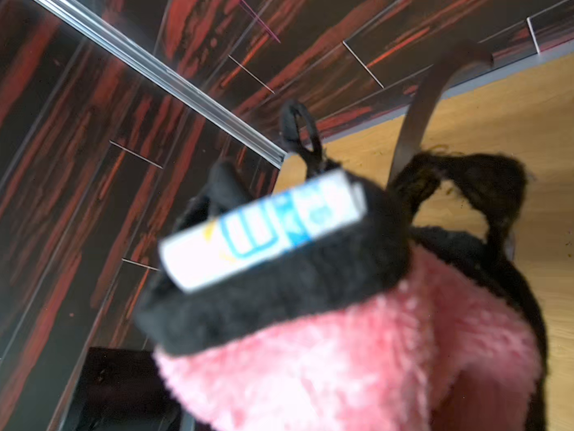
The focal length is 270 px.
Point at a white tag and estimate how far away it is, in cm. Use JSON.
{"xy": [262, 227], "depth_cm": 4.9}
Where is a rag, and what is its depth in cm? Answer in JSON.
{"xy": [334, 381], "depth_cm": 4.5}
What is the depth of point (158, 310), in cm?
4.8
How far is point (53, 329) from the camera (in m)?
0.582
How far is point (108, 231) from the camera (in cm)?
63.6
